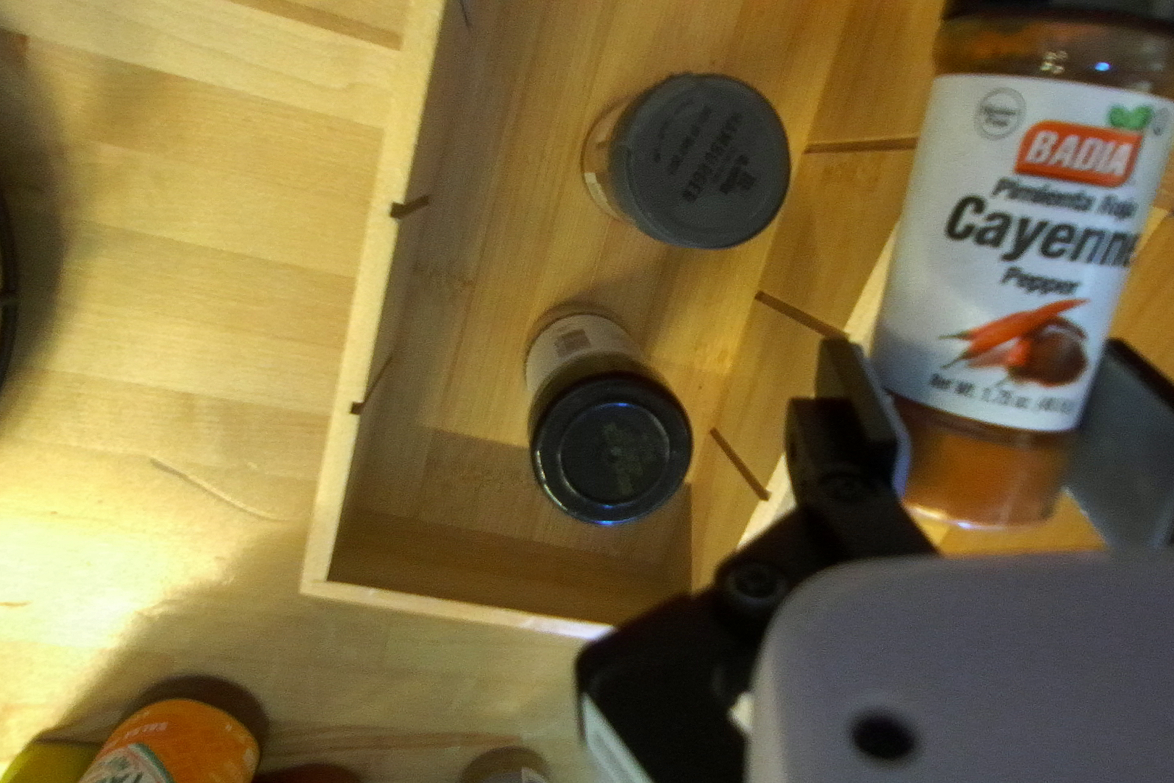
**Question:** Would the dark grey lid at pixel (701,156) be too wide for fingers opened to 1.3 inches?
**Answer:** Yes.

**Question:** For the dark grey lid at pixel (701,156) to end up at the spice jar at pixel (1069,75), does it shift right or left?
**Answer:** Right.

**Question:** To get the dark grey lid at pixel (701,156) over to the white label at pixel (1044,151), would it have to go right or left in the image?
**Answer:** Right.

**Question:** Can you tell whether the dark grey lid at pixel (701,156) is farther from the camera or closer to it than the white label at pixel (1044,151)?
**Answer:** Farther.

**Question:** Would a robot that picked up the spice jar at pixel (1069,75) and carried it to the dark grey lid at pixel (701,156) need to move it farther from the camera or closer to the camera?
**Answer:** Farther.

